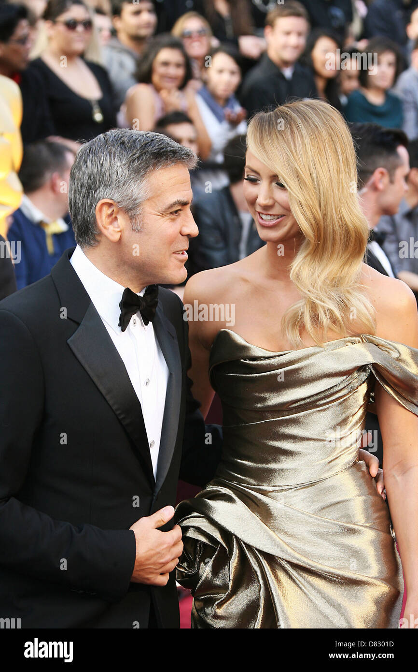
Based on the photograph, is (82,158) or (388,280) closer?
(82,158)

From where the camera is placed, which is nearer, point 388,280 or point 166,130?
point 388,280

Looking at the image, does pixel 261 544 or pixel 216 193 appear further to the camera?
pixel 216 193

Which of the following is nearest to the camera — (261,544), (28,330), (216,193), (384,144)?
(28,330)

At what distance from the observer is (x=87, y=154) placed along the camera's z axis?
1.70 meters

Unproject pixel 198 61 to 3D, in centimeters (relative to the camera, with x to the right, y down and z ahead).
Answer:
(-7, -195, 532)

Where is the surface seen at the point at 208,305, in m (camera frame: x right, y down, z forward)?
(0.00, -0.09, 2.21)

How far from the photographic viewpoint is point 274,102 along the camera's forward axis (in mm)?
4945

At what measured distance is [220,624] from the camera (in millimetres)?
1842

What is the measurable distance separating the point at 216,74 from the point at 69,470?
4.21 m

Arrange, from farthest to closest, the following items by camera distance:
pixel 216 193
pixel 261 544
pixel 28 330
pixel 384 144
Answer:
pixel 216 193 → pixel 384 144 → pixel 261 544 → pixel 28 330

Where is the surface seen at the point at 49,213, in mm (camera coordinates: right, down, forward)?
(-895, -684, 4199)

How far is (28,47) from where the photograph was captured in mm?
4285

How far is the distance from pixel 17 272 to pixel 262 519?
98.5 inches

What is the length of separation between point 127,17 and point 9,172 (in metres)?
1.61

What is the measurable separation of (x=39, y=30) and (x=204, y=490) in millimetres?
3413

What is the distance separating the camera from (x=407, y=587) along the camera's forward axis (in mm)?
1869

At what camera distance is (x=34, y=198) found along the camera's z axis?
420cm

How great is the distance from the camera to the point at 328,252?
80.2 inches

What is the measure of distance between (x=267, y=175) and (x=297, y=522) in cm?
91

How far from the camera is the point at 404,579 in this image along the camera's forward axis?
190 cm

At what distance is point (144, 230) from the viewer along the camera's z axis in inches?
67.0

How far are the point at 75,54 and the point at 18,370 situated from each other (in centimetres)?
352
